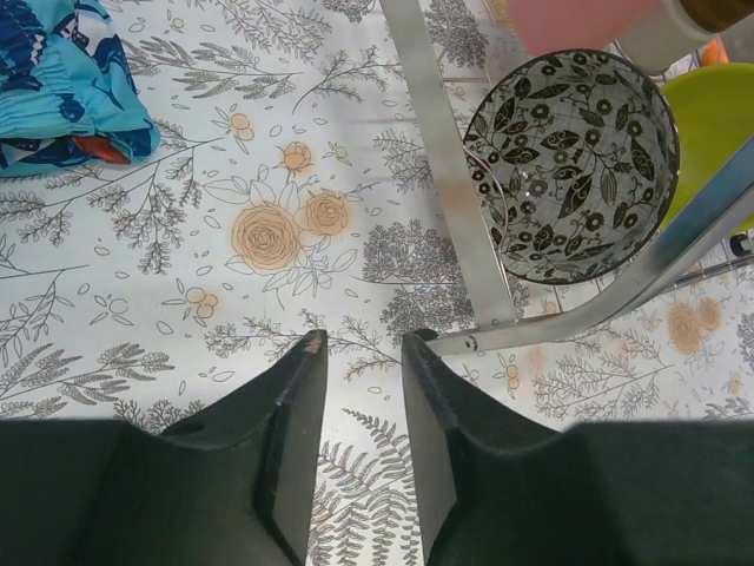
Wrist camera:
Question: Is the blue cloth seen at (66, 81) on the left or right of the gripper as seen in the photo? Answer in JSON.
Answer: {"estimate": "left"}

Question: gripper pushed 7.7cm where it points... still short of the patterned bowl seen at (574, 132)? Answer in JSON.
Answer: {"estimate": true}

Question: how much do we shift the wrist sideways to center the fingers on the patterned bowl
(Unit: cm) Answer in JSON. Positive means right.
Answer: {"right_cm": 12.1}

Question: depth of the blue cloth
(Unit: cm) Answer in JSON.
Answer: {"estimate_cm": 19.5}

